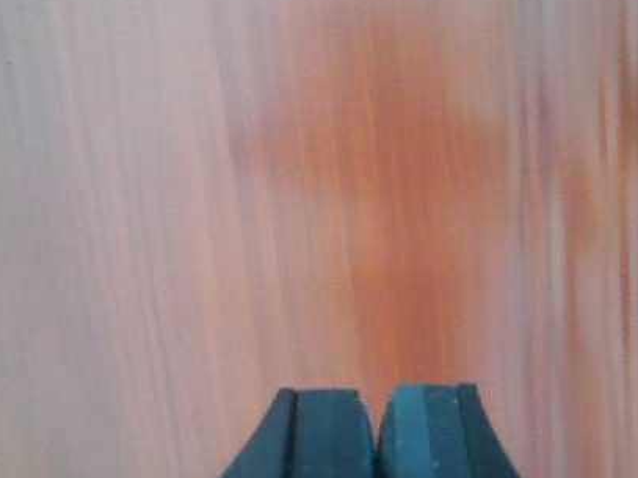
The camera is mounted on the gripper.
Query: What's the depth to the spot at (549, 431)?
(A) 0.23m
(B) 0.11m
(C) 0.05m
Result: A
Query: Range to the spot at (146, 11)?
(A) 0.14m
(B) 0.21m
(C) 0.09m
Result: B
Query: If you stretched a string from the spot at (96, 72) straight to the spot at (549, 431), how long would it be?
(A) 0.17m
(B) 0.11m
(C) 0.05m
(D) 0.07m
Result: A
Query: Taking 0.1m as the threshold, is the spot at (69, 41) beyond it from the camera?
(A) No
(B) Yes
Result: B
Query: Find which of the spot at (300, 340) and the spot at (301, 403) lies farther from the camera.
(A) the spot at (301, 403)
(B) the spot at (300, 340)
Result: B
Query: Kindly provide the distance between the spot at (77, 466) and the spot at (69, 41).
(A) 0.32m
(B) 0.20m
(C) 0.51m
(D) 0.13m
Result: D
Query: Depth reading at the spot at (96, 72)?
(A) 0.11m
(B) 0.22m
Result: B
